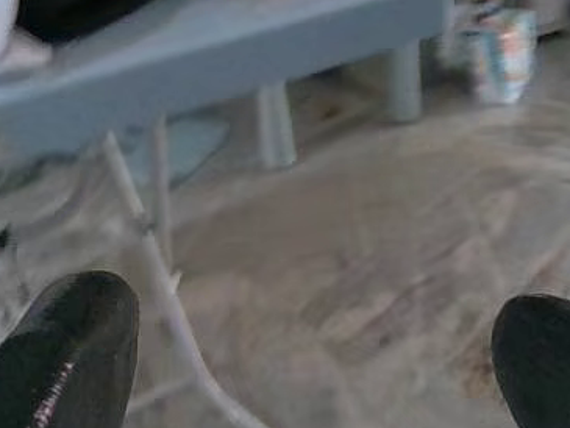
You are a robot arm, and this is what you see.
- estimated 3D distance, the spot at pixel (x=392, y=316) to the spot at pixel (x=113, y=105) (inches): 36
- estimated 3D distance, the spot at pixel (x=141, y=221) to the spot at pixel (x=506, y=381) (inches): 33
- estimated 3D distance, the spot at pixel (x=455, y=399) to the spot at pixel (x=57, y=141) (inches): 34
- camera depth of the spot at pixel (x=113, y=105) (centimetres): 39
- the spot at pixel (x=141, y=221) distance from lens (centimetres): 91
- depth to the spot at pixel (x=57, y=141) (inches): 15
